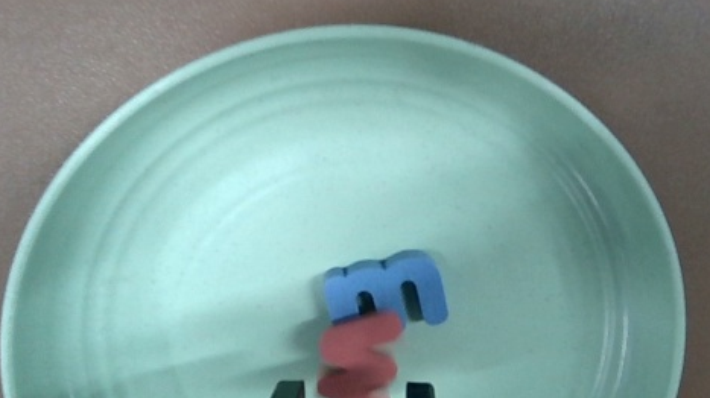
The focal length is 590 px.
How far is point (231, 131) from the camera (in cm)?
17.0
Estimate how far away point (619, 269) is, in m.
0.188
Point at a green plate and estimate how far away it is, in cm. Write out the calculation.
Position in the image: (300, 152)
Edges: (5, 302), (682, 292)
Apparent size = sqrt((682 - 5)**2 + (302 - 292)**2) = 677 px
Actual size ~ 19.2 cm
Distance from the camera = focal length * actual size / apparent size = 590 * 19.2 / 677 = 16.7 cm
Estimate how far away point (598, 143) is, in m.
0.166
